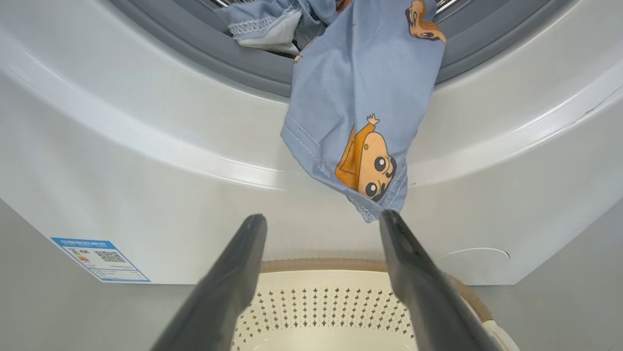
Operator: Could you estimate how far the surface at (33, 269) is from the camera? I need it in mm.
Robot: 427mm
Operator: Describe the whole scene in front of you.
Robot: A blue cloth with cartoon figures printed on it hangs out of the round opening of a white front-loading laundry machine. Below it, between your two dark gripper fingers, is a cream basket with small holes. A blue and white sticker with a QR code is on the lower left of the machine.
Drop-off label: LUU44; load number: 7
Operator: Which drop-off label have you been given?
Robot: The drop-off label is LUU44.
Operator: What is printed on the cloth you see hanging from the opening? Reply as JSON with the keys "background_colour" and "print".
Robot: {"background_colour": "blue", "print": "cartoon characters"}
Operator: From the surface at (266, 67), how far is the surface at (591, 170)? I need it in mm.
Robot: 269mm
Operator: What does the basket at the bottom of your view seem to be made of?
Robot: It seems to be made of plastic.
Operator: Compute the norm of the vector from the grey gasket near (180, 23) to the surface at (33, 269). I need it in mm.
Robot: 475mm
Operator: How far is the surface at (557, 344) located from the surface at (224, 204)? I need it in mm.
Robot: 461mm
